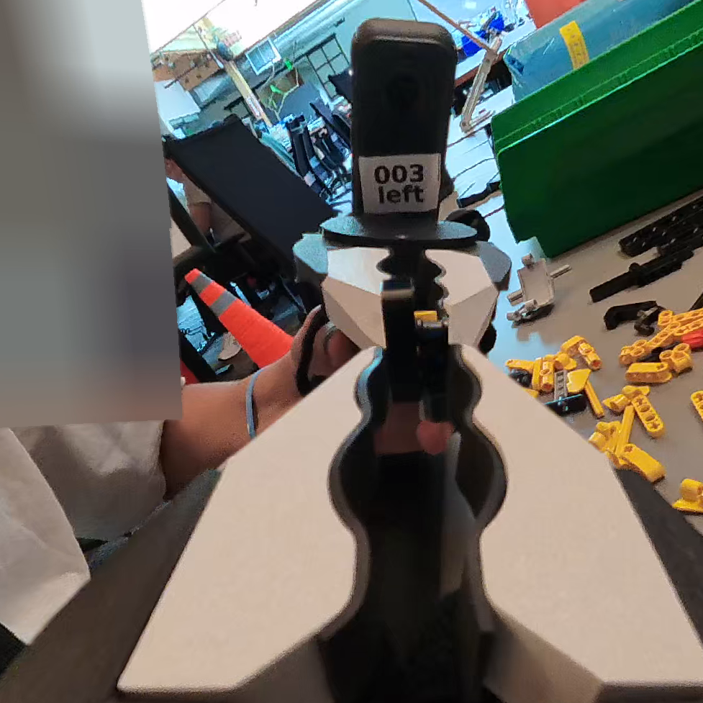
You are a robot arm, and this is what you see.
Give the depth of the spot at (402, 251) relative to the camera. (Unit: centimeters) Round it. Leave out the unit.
26
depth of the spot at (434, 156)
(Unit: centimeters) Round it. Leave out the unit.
28
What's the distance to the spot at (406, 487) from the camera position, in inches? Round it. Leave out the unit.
12
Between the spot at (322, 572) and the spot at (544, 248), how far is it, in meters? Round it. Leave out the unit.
0.47
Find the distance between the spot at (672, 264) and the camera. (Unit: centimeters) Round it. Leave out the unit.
37
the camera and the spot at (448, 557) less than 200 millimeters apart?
No
